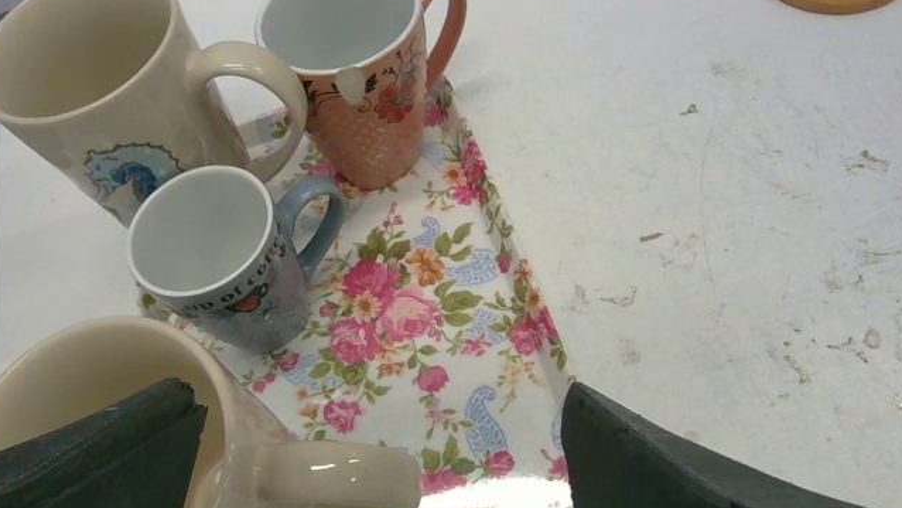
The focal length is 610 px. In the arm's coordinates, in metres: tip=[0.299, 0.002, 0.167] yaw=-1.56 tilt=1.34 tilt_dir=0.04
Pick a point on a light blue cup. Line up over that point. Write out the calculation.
Light blue cup: pixel (188, 235)
Spot straight below the gripper: (406, 449)
Gap right in the image: about -0.111 m
Gap up in the image: about 0.116 m
Image right, in the arm's axes = (cos(yaw), sin(yaw)) = (cos(-1.56), sin(-1.56)) = (0.011, -1.000)
Image up, in the arm's axes = (-sin(yaw), cos(yaw)) = (1.000, 0.011)
Move = gap right * image right + gap up * image up = -0.111 * (0.011, -1.000) + 0.116 * (1.000, 0.011) = (0.115, 0.112) m
Goal = tip + move = (0.299, 0.002) + (0.115, 0.112) = (0.414, 0.114) m
Distance to move = sqrt(0.115^2 + 0.112^2) = 0.161 m
Lined up before the move (within 0.02 m)? 0.161 >= 0.02, so no
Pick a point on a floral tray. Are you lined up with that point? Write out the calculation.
Floral tray: pixel (422, 370)
Spot straight below the gripper: (406, 449)
Gap right in the image: about -0.007 m, after correcting for the viewing angle (in raw pixels, the point is right of the landing spot)
Gap up in the image: about 0.068 m
Image right, in the arm's axes = (cos(yaw), sin(yaw)) = (cos(-1.56), sin(-1.56)) = (0.011, -1.000)
Image up, in the arm's axes = (-sin(yaw), cos(yaw)) = (1.000, 0.011)
Move = gap right * image right + gap up * image up = -0.007 * (0.011, -1.000) + 0.068 * (1.000, 0.011) = (0.068, 0.008) m
Goal = tip + move = (0.299, 0.002) + (0.068, 0.008) = (0.367, 0.010) m
Distance to move = sqrt(0.068^2 + 0.008^2) = 0.068 m
Lined up (within 0.02 m)? 0.068 >= 0.02, so no
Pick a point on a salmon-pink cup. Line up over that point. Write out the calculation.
Salmon-pink cup: pixel (338, 23)
Spot straight below the gripper: (406, 449)
Gap right in the image: about -0.038 m
Gap up in the image: about 0.233 m
Image right, in the arm's axes = (cos(yaw), sin(yaw)) = (cos(-1.56), sin(-1.56)) = (0.011, -1.000)
Image up, in the arm's axes = (-sin(yaw), cos(yaw)) = (1.000, 0.011)
Move = gap right * image right + gap up * image up = -0.038 * (0.011, -1.000) + 0.233 * (1.000, 0.011) = (0.233, 0.041) m
Goal = tip + move = (0.299, 0.002) + (0.233, 0.041) = (0.532, 0.043) m
Distance to move = sqrt(0.233^2 + 0.041^2) = 0.237 m
Lined up before the move (within 0.02 m)? 0.237 >= 0.02, so no
